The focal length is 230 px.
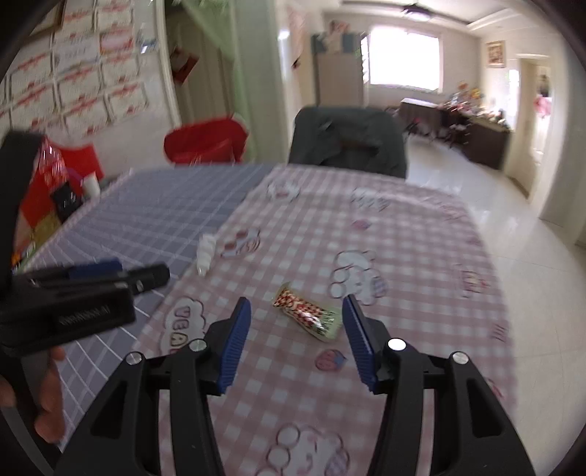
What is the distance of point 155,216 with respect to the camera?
1.304ft

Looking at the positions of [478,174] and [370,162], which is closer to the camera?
[370,162]

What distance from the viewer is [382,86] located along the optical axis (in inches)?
132.89

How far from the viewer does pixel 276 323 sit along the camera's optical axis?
213 millimetres

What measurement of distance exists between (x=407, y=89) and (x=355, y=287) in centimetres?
484.2

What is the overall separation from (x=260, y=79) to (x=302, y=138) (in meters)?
1.38

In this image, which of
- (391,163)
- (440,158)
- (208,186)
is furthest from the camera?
(440,158)

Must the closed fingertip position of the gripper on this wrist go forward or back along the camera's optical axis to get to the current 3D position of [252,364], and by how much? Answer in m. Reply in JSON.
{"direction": "forward", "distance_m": 0.052}

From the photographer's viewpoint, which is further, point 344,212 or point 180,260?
point 344,212

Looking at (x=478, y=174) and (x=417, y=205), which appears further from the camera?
(x=478, y=174)

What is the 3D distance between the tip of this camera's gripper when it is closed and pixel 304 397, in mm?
93

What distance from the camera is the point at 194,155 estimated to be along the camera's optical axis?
908mm

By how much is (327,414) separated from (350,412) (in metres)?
0.02

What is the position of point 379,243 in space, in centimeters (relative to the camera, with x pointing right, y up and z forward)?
(11.4, 0.3, 28.6)

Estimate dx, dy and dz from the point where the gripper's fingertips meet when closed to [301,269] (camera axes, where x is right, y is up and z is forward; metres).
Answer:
(0.007, 0.008, 0.135)

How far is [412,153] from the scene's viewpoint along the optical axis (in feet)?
8.59

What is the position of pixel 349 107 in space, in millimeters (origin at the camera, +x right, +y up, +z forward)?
(249, 633, 867)

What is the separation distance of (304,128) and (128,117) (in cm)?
98.0

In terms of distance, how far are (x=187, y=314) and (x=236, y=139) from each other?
2.742 ft

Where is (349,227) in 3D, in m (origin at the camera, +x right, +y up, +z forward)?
(0.079, 0.026, 0.316)

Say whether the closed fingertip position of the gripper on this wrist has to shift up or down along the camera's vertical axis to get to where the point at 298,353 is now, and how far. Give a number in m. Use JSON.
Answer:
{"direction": "down", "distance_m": 0.061}

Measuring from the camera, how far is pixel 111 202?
0.51 meters

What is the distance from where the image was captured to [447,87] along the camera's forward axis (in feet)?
9.44

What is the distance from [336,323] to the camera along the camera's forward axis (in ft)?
0.68

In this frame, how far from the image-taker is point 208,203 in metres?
0.41

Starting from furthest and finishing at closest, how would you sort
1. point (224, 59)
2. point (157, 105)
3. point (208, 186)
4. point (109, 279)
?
1. point (224, 59)
2. point (157, 105)
3. point (208, 186)
4. point (109, 279)

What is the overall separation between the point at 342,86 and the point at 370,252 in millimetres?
3542
